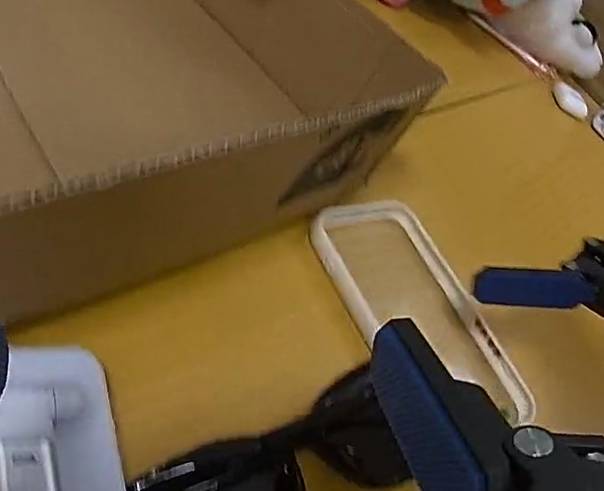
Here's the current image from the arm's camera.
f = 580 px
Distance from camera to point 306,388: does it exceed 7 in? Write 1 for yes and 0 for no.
1
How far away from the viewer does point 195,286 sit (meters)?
Somewhere near 0.244 m.
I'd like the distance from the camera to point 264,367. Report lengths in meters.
The camera is 0.235 m from point 264,367.
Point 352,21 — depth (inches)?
12.3 in, roughly.
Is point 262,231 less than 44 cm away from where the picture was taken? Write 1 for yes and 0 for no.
1
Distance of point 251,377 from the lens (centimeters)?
Roughly 23.0 cm from the viewpoint.
